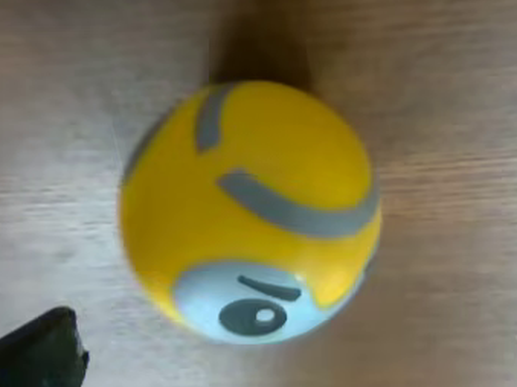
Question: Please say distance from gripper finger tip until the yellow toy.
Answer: About 3 cm

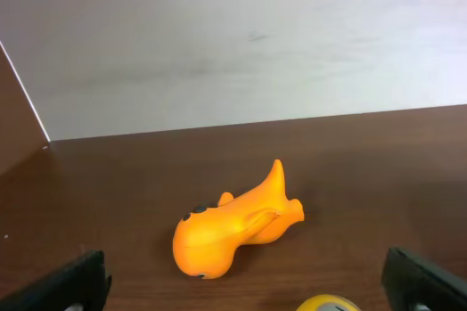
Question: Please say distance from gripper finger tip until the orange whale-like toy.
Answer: About 19 cm

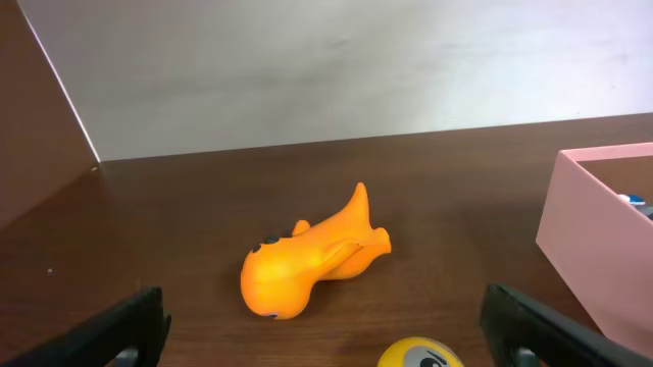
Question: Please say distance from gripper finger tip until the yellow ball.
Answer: About 13 cm

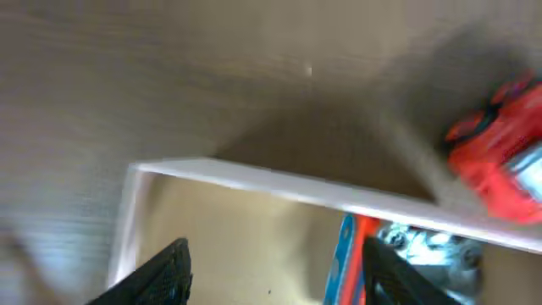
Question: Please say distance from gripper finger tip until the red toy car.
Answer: About 16 cm

